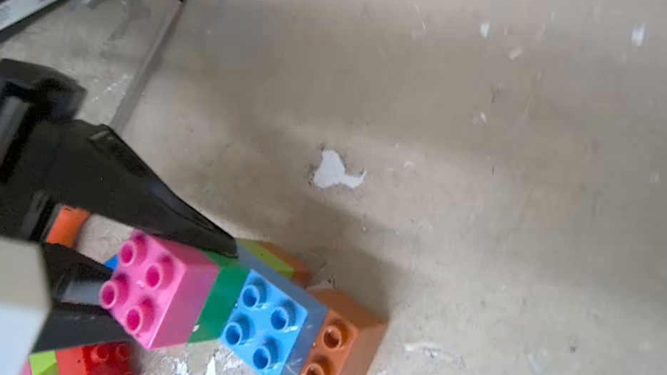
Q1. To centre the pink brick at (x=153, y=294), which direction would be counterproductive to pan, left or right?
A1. Right

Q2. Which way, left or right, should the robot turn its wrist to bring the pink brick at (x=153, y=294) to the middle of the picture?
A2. Left

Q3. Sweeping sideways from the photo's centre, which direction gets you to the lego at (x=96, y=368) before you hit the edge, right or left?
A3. Left

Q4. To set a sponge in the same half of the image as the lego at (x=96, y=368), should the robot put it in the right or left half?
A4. Left

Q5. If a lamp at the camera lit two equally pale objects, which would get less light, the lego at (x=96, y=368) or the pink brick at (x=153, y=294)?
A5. The lego

